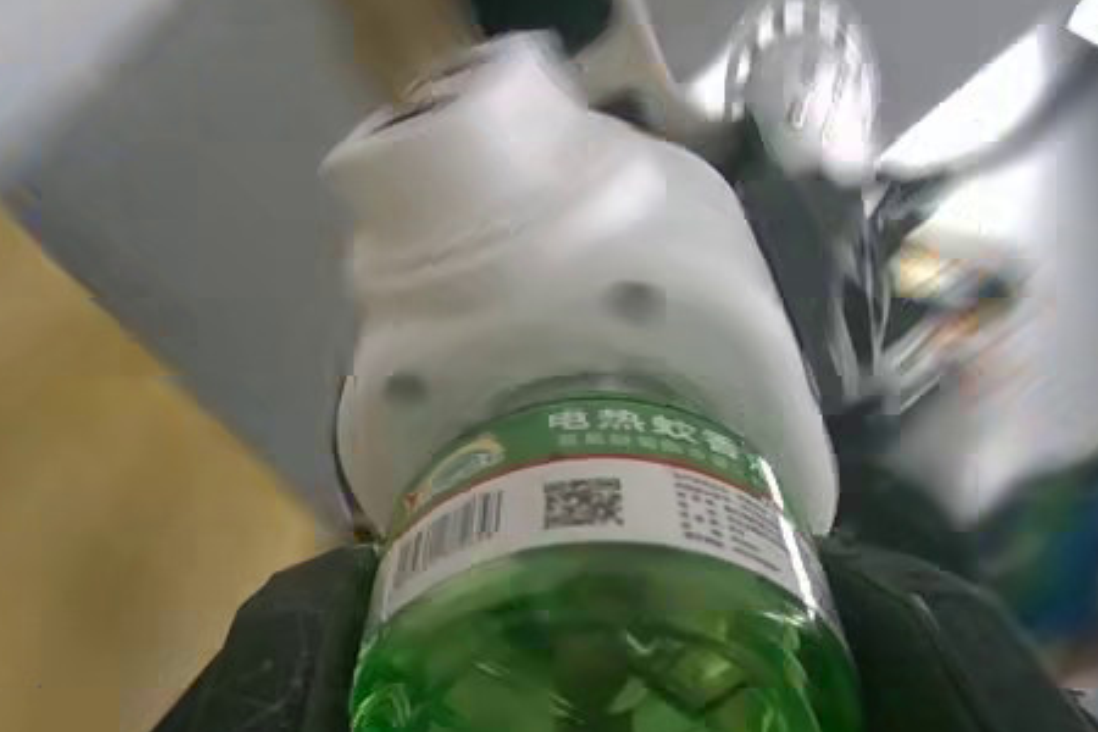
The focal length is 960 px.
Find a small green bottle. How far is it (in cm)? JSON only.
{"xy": [603, 686], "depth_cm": 7.2}
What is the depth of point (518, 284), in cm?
9.3
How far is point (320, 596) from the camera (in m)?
0.080
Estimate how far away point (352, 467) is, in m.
0.105
